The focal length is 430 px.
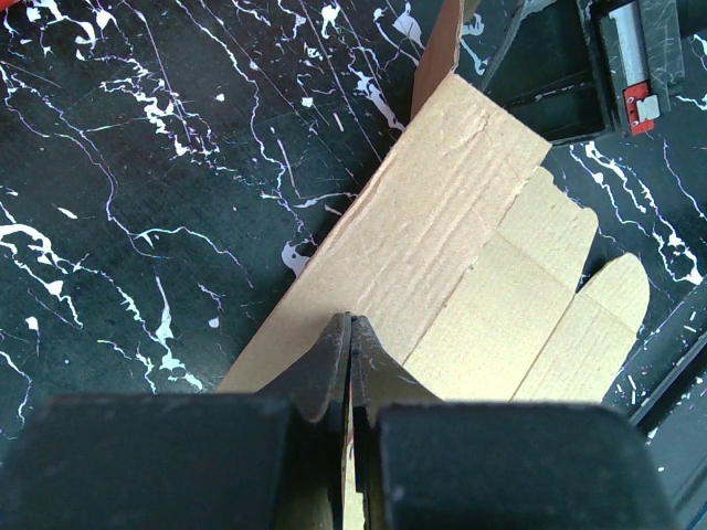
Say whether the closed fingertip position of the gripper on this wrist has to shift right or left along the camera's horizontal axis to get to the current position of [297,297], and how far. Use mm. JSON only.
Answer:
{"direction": "left", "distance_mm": 19}

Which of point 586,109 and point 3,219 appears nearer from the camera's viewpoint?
point 586,109

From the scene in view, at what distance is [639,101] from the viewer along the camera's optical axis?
164mm

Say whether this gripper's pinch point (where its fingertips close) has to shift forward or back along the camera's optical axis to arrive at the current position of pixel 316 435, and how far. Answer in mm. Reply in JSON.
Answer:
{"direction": "back", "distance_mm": 104}

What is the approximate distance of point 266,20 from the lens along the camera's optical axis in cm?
24.8

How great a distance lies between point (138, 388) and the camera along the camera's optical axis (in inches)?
8.94

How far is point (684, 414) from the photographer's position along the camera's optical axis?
0.925 ft

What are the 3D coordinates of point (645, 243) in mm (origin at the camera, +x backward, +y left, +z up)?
(-284, -194, 17)

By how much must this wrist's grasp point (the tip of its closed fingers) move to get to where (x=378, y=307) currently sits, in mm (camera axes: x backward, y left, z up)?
(-8, -10, 5)

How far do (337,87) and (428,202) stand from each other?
12.8cm

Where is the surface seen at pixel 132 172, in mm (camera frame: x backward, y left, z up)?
(-231, 121, 52)

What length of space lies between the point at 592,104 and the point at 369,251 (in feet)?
0.386

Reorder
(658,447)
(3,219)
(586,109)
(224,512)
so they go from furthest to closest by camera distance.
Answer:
1. (658,447)
2. (3,219)
3. (586,109)
4. (224,512)

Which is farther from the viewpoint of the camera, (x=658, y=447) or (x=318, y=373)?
(x=658, y=447)

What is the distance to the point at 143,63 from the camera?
235 mm

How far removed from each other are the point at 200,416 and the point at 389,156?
0.472 feet

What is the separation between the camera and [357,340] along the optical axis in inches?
4.50

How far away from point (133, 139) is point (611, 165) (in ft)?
0.966

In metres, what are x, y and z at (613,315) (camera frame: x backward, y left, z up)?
(-0.271, -0.164, -0.029)

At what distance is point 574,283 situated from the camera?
0.884 feet

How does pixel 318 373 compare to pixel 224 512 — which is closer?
pixel 224 512

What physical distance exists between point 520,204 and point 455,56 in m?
0.121

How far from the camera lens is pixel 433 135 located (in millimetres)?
164

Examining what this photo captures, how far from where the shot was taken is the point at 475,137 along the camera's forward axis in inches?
6.51

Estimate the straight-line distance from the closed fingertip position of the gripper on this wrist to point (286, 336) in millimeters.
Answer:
23

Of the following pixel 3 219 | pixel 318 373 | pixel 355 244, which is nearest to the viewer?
pixel 318 373

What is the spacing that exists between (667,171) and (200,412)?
350 millimetres
